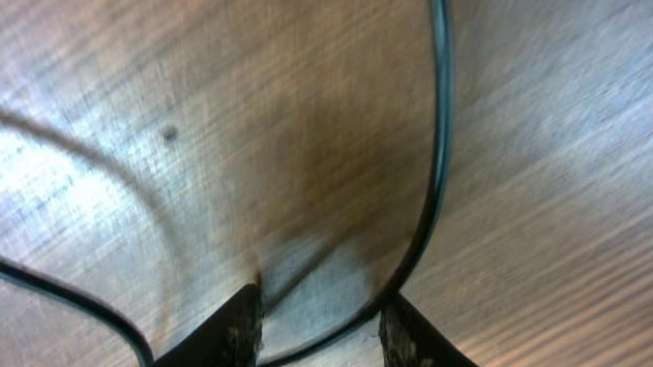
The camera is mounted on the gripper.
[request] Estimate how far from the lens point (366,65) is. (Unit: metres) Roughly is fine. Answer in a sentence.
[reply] Point (366,65) is at a depth of 0.08 metres.
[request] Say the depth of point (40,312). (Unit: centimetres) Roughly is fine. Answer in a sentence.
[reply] The camera sees point (40,312) at a depth of 10 centimetres.
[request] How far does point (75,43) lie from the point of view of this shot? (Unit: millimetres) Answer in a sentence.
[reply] Point (75,43) has a depth from the camera of 75 millimetres.
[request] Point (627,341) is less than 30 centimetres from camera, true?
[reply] yes
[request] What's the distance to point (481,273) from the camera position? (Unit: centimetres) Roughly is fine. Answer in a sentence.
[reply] The depth of point (481,273) is 11 centimetres.
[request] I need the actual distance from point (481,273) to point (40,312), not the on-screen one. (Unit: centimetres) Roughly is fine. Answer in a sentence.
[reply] As the crow flies, point (481,273) to point (40,312) is 13 centimetres.
